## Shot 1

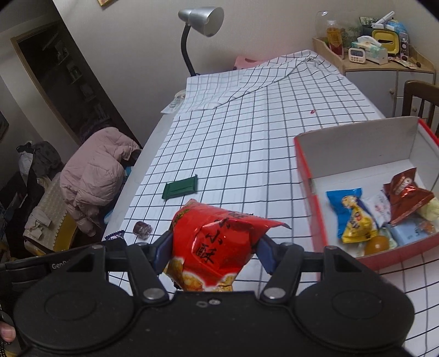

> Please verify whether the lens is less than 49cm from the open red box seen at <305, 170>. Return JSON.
{"value": true}
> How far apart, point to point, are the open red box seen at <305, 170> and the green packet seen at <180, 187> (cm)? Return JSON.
{"value_cm": 29.9}
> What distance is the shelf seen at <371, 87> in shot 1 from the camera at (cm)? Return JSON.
{"value_cm": 59.2}
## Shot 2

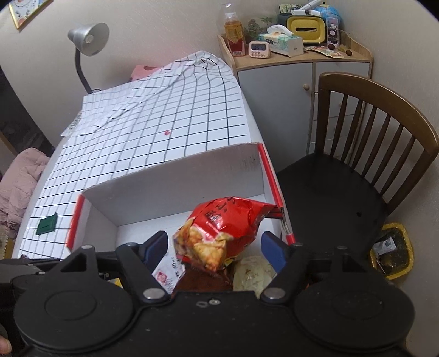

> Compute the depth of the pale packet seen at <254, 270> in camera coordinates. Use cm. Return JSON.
{"value_cm": 21.0}
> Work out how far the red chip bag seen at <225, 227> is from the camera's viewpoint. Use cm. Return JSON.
{"value_cm": 15.7}
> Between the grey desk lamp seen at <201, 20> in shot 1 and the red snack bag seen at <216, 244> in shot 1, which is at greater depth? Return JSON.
{"value": "grey desk lamp"}
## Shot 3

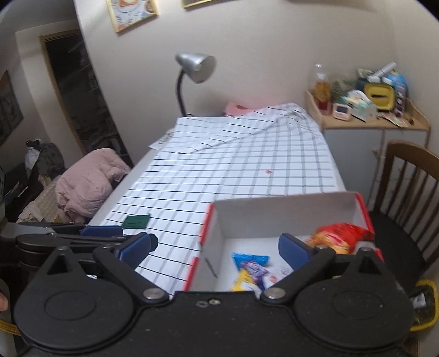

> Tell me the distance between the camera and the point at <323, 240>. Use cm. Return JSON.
{"value_cm": 24.1}
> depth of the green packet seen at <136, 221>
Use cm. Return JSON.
{"value_cm": 54.8}
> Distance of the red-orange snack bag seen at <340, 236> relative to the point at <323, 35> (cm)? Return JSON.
{"value_cm": 101.1}
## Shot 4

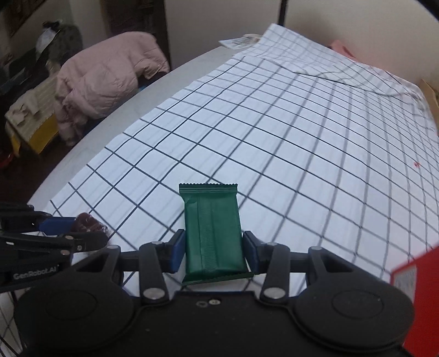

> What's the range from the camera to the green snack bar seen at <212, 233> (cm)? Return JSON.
{"value_cm": 14.2}
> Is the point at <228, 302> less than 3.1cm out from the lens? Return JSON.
{"value": false}
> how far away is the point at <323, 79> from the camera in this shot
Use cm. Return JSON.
{"value_cm": 42.3}
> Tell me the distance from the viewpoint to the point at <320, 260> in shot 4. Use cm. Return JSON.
{"value_cm": 7.5}
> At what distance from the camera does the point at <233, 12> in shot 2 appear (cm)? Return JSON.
{"value_cm": 54.9}
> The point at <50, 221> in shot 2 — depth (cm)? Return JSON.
{"value_cm": 39.9}
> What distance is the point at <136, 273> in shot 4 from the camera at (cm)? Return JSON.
{"value_cm": 16.8}
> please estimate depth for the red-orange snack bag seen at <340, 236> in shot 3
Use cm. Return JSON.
{"value_cm": 23.5}
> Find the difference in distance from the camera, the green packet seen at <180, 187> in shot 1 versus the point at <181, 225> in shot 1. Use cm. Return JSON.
{"value_cm": 34.7}
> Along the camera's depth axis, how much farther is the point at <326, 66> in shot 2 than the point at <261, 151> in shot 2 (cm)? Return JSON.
{"value_cm": 35.0}
